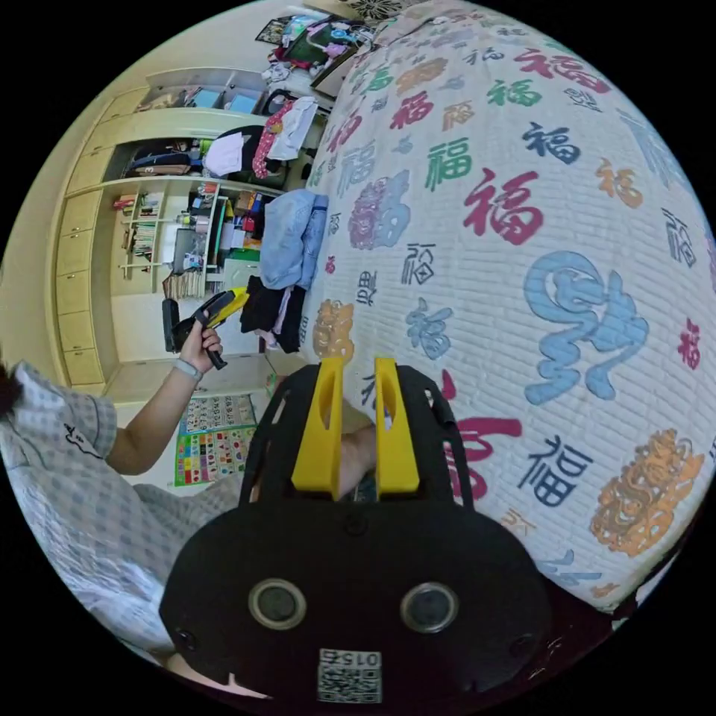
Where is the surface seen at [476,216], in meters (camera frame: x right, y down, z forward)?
(0.154, -0.194, 0.209)

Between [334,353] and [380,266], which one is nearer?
[380,266]

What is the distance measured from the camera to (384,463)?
0.065 m

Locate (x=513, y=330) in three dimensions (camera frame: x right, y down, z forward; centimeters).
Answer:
(17.4, -4.1, 19.8)

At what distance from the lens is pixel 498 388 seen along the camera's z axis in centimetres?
21.7

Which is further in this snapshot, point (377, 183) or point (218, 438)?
point (218, 438)

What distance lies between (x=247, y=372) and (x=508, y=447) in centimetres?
253.3

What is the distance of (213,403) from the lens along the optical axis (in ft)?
5.500

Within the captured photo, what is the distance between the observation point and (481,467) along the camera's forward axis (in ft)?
0.758

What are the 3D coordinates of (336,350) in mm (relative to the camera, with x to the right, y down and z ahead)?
(-48, -37, 481)

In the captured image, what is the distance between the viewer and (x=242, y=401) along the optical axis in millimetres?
1811

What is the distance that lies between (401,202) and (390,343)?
0.825ft

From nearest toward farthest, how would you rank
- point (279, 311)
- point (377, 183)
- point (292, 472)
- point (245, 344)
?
point (292, 472) < point (377, 183) < point (279, 311) < point (245, 344)

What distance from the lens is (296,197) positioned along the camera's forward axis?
0.452m

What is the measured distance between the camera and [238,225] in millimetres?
1742

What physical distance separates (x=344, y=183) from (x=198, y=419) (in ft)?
6.207

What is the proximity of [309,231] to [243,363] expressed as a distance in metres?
2.376

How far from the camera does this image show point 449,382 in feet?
0.886

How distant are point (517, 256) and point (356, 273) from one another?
0.301 metres

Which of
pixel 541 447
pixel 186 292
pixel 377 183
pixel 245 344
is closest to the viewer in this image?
pixel 541 447

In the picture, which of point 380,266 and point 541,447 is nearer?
point 541,447

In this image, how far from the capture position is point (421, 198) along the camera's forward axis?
0.876 feet
